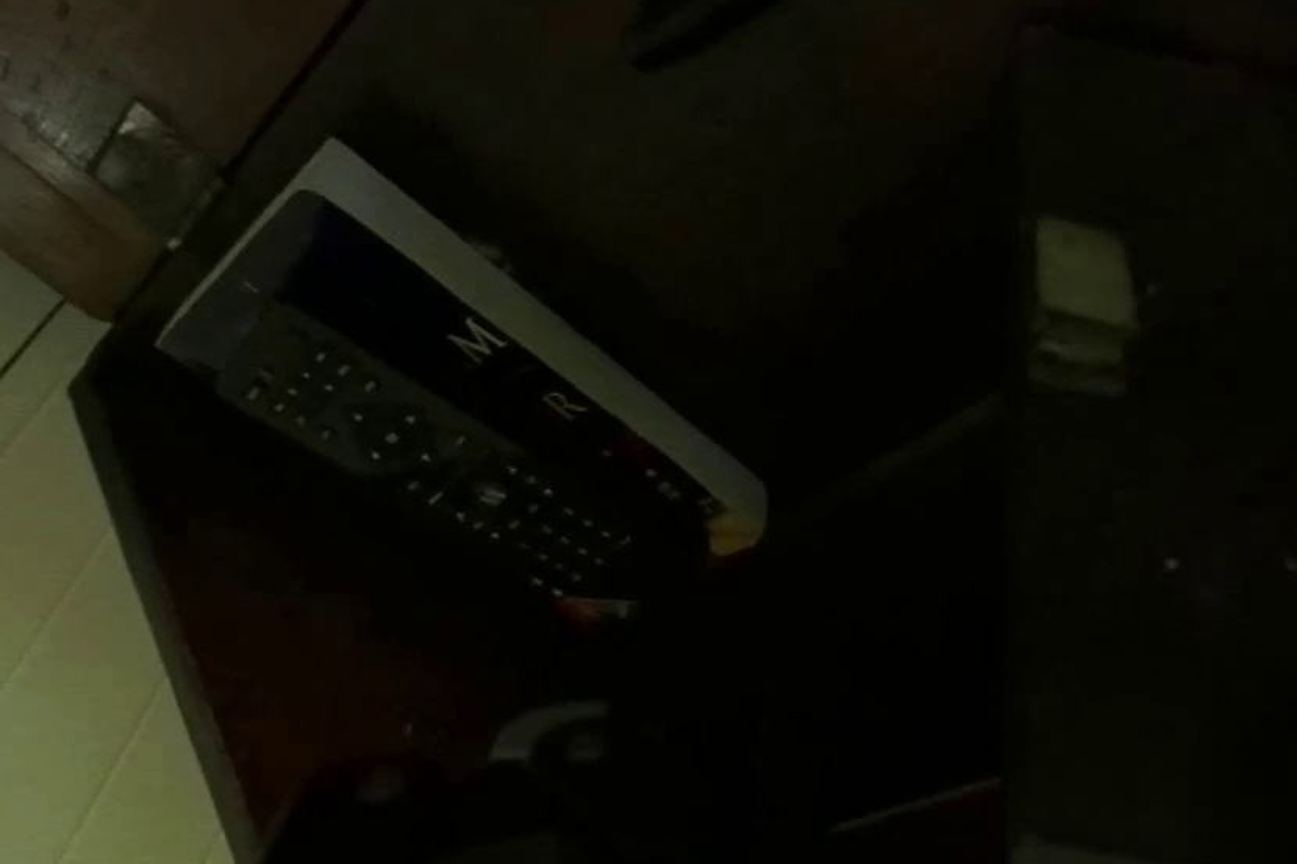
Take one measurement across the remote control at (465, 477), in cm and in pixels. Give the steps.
Physical size ≈ 15.3 cm
Edge pixels: (238, 356), (659, 581)
Size in the image = √((659 − 238)² + (581 − 356)²) = 477 px
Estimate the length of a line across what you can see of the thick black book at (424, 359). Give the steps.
Physical size ≈ 18.5 cm
Edge pixels: (243, 240), (721, 554)
Size in the image = √((721 − 243)² + (554 − 240)²) = 572 px
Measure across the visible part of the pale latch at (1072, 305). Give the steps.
Physical size ≈ 2.2 cm
Edge pixels: (1032, 304), (1137, 308)
Size in the image = √((1137 − 1032)² + (308 − 304)²) = 105 px
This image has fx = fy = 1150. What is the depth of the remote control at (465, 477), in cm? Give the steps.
Distance = focal length × physical size / size in the image = 1150 × 15.3 / 477 = 36.9 cm
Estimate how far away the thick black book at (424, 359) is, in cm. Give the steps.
Distance = focal length × physical size / size in the image = 1150 × 18.5 / 572 = 37.2 cm
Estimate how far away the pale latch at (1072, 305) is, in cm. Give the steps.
Distance = focal length × physical size / size in the image = 1150 × 2.2 / 105 = 24.1 cm
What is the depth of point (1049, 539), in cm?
19.0
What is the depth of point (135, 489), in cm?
40.3
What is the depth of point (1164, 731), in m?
0.170
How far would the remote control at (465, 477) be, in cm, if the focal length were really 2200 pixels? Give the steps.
Distance = focal length × physical size / size in the image = 2200 × 15.3 / 477 = 70.6 cm
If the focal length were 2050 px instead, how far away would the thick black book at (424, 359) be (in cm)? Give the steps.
Distance = focal length × physical size / size in the image = 2050 × 18.5 / 572 = 66.3 cm
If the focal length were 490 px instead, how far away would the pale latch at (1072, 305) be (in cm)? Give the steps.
Distance = focal length × physical size / size in the image = 490 × 2.2 / 105 = 10.3 cm
